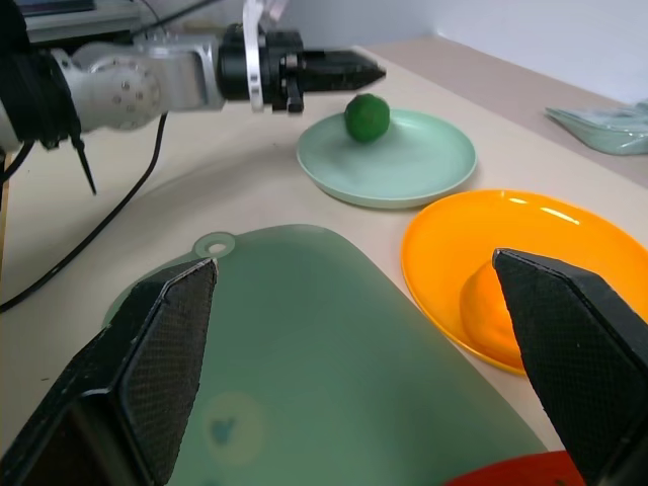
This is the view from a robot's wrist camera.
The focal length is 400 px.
The camera's distance to the spot at pixel <126, 198> comes out to 40.0 centimetres.
The camera's distance to the dark-green vegetable at <367, 116> comes out to 44.6 centimetres.
The camera's distance to the spot at pixel <187, 400> comes out to 7.8 centimetres.
